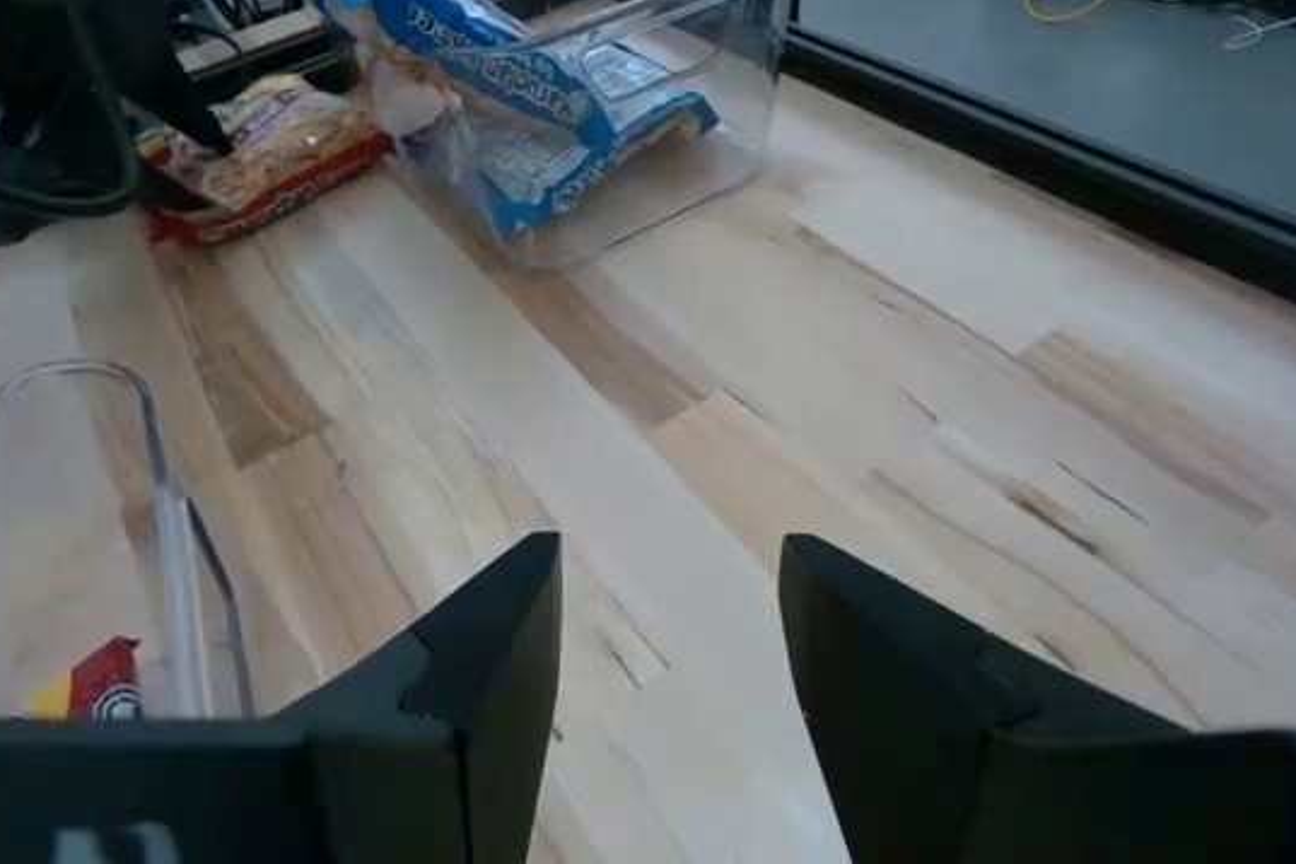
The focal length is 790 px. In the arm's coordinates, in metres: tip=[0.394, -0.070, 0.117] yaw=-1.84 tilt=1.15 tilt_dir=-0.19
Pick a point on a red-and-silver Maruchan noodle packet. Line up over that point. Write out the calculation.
Red-and-silver Maruchan noodle packet: at (307, 138)
Spot straight below the gripper: (713, 847)
Gap right in the picture ≈ -0.176 m
Gap up in the picture ≈ 0.337 m
Picture right, in the arm's axes = (cos(yaw), sin(yaw)) = (cos(-1.84), sin(-1.84)) = (-0.266, -0.964)
Picture up, in the arm's axes = (-sin(yaw), cos(yaw)) = (0.964, -0.266)
Move = gap right × picture right + gap up × picture up = -0.176 × (-0.266, -0.964) + 0.337 × (0.964, -0.266) = (0.372, 0.080) m
Target = tip + move = (0.394, -0.070) + (0.372, 0.080) = (0.766, 0.010) m
Distance to move = √(0.372² + 0.080²) = 0.381 m
Lined up already (within 0.02 m)? 0.381 ≥ 0.02, so no
